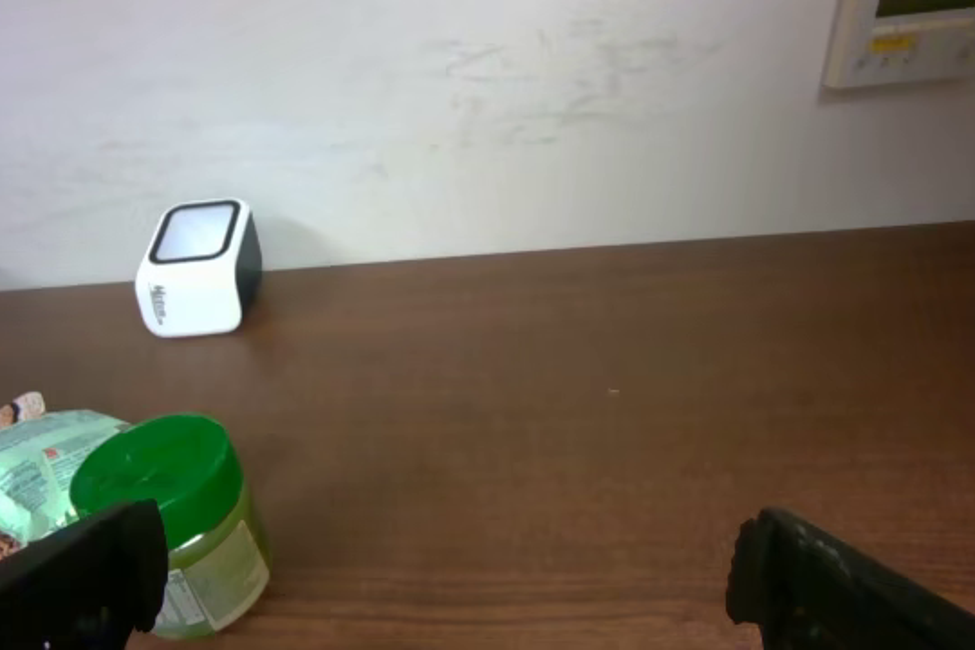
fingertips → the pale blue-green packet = 29.4cm
